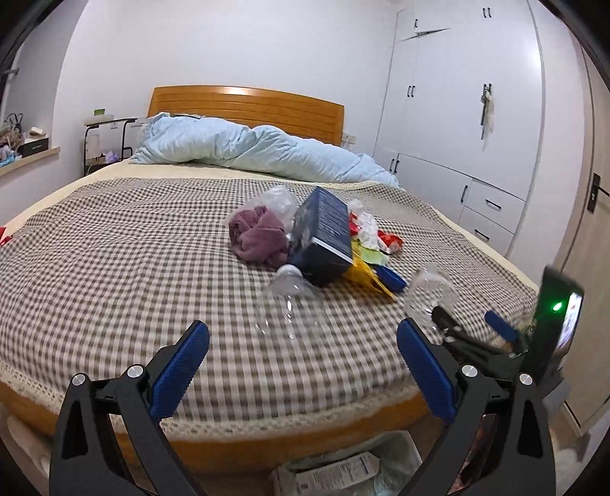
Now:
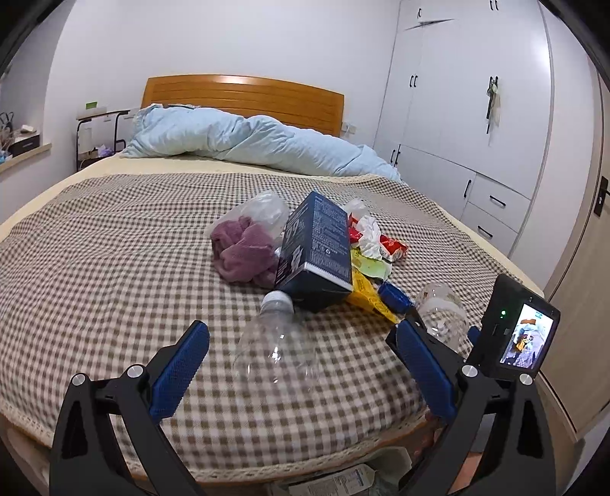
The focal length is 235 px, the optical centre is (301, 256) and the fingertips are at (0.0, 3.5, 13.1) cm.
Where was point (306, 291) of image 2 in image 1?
[314, 265]
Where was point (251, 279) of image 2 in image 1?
[265, 259]
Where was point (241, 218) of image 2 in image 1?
[256, 207]
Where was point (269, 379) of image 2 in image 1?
[283, 336]
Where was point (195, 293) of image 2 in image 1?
[216, 269]
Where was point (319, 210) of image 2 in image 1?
[323, 200]
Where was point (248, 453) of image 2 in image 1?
[264, 401]
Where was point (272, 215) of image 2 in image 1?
[283, 206]
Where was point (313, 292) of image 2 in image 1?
[321, 265]
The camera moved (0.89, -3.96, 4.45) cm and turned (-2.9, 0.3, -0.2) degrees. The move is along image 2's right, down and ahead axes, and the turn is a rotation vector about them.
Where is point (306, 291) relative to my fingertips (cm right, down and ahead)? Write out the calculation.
Same point in image 1: (314, 265)
Lens distortion: small
Without the rotation = (314, 265) rotated by (2.9, -0.3, 0.2) degrees = (313, 253)
Shift in y = 253 − 291 = -38 px
Pixels from centre = 253 − 256 = -3 px
Depth = (focal length × move down − pixels from centre × move ahead) / shift = (235 × (-3.96) − (-3) × 4.45) / (-38) = (-930.6 − (-13.35)) / (-38) = -917.25 / (-38) = 24.1 cm
Right of the camera = (x − centre x) × depth / focal length = (306 − 301) × 24.1 / 235 = 0.5 cm
Down from the camera = (y − centre y) × depth / focal length = (291 − 256) × 24.1 / 235 = 3.6 cm
From the fingertips = (right, down, depth) − fingertips = (0.5, 3.6, 24.1) − (0.0, 3.5, 13.1) = (0.5, 0.1, 11.0) cm
Is that point where the fingertips would close? no
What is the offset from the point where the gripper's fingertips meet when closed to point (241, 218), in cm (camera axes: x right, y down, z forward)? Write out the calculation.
Same point in image 1: (256, 207)
Lens distortion: small
Without the rotation = (256, 207) rotated by (2.9, -0.3, 0.2) degrees = (254, 194)
Shift in y = 194 − 218 = -24 px
Pixels from centre = 194 − 256 = -62 px
Depth = (focal length × move down − pixels from centre × move ahead) / shift = (235 × (-3.96) − (-62) × 4.45) / (-24) = (-930.6 − (-275.9)) / (-24) = -654.7 / (-24) = 27.3 cm
Right of the camera ≈ -7.2 cm
Down from the camera ≈ -4.7 cm
From the fingertips = (right, down, depth) − fingertips = (-7.2, -4.7, 27.3) − (0.0, 3.5, 13.1) = (-7.2, -8.2, 14.2) cm
Is that point where the fingertips would close? no
